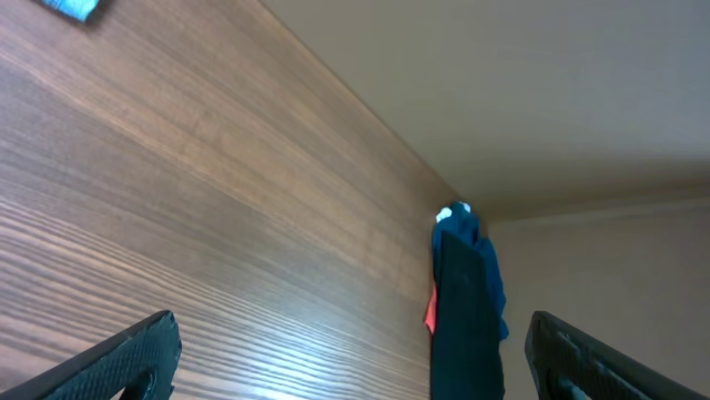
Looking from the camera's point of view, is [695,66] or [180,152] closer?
[180,152]

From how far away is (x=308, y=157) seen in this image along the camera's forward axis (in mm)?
636

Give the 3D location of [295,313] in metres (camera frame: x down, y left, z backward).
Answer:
(0.164, 0.087, -0.524)

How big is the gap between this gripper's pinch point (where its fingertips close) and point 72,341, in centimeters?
36.1

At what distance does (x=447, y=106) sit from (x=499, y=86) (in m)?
0.112

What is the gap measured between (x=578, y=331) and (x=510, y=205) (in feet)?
3.477

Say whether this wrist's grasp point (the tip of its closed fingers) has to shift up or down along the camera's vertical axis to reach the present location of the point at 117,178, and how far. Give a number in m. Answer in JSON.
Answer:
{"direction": "up", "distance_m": 0.059}

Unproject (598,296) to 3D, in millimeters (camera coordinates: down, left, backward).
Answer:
(228, -585, -857)

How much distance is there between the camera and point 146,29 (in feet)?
1.539

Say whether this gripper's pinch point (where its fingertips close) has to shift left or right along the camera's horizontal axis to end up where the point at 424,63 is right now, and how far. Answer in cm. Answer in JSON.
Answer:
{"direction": "right", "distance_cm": 13.5}

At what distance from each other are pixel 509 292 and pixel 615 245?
0.929 ft

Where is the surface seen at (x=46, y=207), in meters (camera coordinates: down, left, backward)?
(0.006, 0.296, -0.340)

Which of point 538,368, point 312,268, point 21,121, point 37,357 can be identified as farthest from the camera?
point 312,268

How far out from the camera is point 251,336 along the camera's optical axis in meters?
0.461

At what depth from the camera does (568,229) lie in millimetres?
978

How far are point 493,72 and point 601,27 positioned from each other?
17.8 centimetres

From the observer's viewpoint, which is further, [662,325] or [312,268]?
[662,325]

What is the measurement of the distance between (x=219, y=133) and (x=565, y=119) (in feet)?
2.246

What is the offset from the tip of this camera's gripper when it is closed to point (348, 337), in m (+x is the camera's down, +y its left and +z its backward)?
(0.189, 0.010, -0.495)

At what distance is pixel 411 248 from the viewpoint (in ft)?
2.651

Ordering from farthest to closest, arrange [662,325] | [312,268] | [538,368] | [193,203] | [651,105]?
[662,325]
[651,105]
[312,268]
[193,203]
[538,368]

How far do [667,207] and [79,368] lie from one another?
114.1 centimetres

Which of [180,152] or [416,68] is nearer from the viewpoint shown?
[180,152]

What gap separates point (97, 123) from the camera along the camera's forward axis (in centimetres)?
39.3

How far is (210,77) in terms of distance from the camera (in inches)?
20.62

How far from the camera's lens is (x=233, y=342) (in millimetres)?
441

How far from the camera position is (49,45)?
380 millimetres
